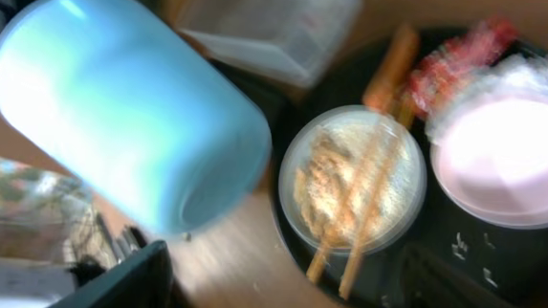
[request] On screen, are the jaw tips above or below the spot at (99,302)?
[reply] above
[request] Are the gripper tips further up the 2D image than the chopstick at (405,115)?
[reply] no
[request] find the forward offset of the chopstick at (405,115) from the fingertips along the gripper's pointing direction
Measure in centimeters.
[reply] 30
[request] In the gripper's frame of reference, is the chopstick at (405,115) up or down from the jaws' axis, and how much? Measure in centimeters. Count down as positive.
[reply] +6
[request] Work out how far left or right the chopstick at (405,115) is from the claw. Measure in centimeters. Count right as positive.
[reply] +16
